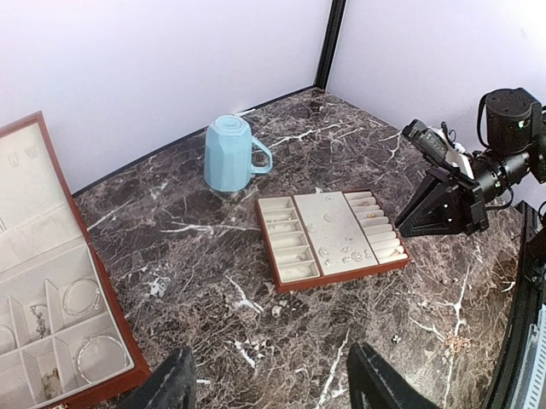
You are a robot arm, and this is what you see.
From the tips of the fingers, how far forward along the approach axis is the light-blue mug at column 230, row 169? Measure in millimetres. Roughly is fine. Write numbers in words.
=> three hundred seventy-nine millimetres
left/right distance from the fingertips to the light-blue mug at column 230, row 169
Measure in millimetres. Roughly is fine. Write numbers in words.
=> left by sixty millimetres
Could you tell me how far to the left or right the reddish wooden box at column 55, row 285 is from the fingers? Measure in millimetres. Roughly is fine. Write numbers in words.
=> left by two hundred eighty-six millimetres
Give me the fingertip distance to the cream-lined tray at column 334, row 236. Measure in millimetres. Roughly is fine. Write numbers in words.
=> three hundred forty-five millimetres
